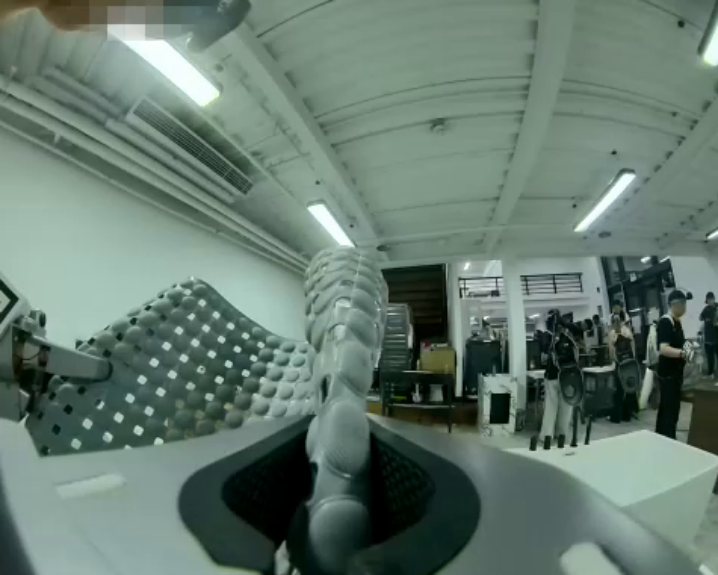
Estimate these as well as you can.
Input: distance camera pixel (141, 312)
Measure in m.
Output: About 0.234m.
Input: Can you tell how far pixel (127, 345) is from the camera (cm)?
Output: Roughly 20.6cm.
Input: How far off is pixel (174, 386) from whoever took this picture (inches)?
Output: Maybe 8.7in.
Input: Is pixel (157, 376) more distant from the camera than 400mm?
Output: no
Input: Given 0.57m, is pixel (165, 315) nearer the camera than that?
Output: yes
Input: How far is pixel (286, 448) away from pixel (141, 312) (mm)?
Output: I'd say 320mm.
